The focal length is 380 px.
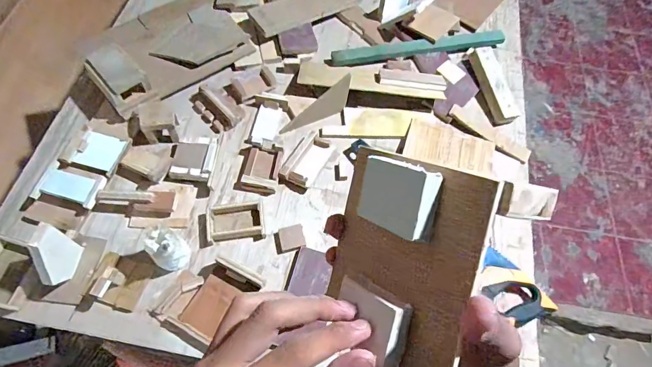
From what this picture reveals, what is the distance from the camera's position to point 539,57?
6.447ft

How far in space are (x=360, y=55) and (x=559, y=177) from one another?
3.645 ft

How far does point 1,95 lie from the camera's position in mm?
1250

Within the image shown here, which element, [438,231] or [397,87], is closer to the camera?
[438,231]

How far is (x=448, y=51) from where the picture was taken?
108.0cm

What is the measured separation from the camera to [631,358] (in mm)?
1407

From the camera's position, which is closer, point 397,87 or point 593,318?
point 397,87

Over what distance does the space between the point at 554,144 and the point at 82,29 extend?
6.715 feet

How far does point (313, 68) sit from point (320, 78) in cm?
3.3

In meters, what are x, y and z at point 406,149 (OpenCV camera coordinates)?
(0.191, -0.082, 0.903)

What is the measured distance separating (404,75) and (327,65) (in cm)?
21.0

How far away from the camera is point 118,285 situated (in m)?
0.727

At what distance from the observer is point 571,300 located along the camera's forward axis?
1.410m

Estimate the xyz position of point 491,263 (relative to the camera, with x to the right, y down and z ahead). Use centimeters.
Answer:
(35.5, 17.1, 81.1)

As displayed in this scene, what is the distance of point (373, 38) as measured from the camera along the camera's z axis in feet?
3.559

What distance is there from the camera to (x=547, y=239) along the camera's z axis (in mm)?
1508

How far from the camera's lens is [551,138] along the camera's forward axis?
5.592 ft

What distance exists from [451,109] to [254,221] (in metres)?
0.572

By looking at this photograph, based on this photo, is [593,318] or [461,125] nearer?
[461,125]

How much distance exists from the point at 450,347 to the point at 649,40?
2.670 metres

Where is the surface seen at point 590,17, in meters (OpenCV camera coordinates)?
(1.453, -0.911, 2.083)

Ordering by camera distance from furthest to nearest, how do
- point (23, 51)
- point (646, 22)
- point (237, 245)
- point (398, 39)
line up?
1. point (646, 22)
2. point (23, 51)
3. point (398, 39)
4. point (237, 245)

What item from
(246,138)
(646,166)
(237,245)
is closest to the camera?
(237,245)
